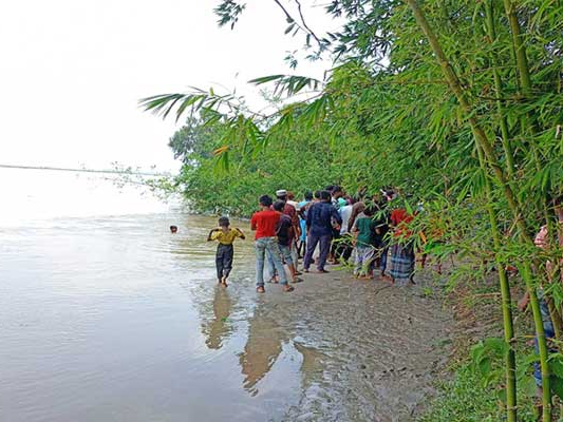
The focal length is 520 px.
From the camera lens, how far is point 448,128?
2.59 m

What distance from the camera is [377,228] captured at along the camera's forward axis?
8213mm

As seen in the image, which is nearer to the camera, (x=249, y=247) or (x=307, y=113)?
(x=307, y=113)

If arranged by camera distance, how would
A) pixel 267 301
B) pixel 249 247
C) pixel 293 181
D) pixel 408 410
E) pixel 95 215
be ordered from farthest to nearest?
1. pixel 95 215
2. pixel 293 181
3. pixel 249 247
4. pixel 267 301
5. pixel 408 410

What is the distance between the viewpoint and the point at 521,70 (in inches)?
81.6

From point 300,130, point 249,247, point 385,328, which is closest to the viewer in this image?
point 300,130

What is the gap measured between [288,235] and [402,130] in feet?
14.7

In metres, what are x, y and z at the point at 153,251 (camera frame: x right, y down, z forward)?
(-3.11, 0.99, 12.63)

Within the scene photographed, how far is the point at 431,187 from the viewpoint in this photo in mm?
5065

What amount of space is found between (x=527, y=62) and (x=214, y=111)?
1.34m

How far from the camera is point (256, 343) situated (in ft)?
18.4

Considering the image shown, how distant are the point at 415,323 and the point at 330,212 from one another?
3.37 meters

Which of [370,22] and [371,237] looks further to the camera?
[371,237]

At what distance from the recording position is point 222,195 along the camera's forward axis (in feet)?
75.4

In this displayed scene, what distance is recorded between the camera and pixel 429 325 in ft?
20.3

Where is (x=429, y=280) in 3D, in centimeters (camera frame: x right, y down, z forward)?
(257, 120, 901)

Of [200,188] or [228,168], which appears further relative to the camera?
[200,188]

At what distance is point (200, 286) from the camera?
8.58 m

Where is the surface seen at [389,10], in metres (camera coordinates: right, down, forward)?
(1.23, -2.30, 5.93)

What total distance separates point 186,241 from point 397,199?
33.5 feet

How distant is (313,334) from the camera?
586 cm

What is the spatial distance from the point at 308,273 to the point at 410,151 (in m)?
4.72

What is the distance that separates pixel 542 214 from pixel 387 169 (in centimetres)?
383
